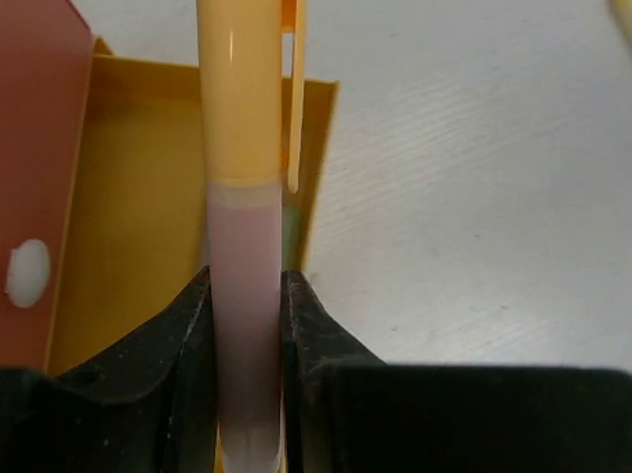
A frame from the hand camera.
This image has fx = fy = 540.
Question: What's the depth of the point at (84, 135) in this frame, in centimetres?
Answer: 26.9 centimetres.

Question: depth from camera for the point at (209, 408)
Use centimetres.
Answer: 10.3 centimetres.

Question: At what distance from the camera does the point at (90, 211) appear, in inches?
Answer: 10.6 inches.

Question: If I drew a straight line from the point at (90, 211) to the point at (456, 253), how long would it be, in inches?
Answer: 7.5 inches.

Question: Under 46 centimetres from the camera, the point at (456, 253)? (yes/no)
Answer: Yes.

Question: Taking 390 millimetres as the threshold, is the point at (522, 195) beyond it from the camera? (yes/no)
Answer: No.

